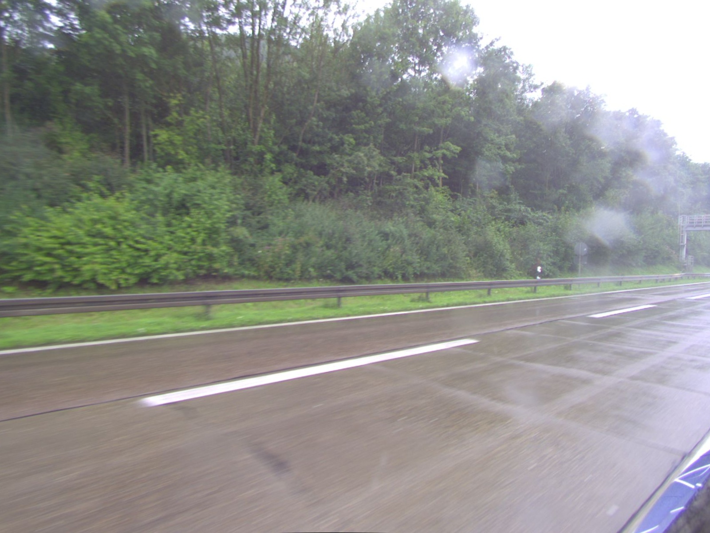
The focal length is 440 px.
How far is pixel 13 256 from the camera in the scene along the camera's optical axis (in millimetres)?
11230

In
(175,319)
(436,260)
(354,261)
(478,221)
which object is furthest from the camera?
(478,221)

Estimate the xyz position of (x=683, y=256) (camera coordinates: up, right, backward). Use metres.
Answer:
(1.24, 41.34, -57.51)

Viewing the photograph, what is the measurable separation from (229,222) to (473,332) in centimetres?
1098

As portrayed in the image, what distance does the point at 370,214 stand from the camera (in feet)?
83.7

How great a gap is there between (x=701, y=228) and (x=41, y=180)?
3175 inches

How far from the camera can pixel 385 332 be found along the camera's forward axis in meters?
9.14

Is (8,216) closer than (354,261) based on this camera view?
Yes

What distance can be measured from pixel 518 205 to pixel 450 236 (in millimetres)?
18642

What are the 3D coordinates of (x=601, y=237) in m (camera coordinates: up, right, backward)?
(2.23, 19.38, -35.71)

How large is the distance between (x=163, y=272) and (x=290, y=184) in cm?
1170

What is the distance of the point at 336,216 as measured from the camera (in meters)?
21.9

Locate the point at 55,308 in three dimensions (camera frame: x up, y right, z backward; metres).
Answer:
(-0.74, -5.54, -7.91)

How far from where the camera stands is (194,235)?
14775 millimetres

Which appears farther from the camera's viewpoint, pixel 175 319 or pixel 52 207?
pixel 52 207

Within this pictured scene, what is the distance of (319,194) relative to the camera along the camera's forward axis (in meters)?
24.1

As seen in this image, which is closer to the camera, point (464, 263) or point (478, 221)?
point (464, 263)

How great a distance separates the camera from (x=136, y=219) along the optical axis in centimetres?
1357

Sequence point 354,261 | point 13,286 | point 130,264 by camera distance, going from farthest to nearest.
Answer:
1. point 354,261
2. point 130,264
3. point 13,286

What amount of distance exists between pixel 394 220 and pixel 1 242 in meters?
17.5

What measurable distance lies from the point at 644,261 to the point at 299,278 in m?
43.2

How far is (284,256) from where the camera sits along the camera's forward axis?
1739 centimetres

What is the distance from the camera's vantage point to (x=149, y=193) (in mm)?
15218
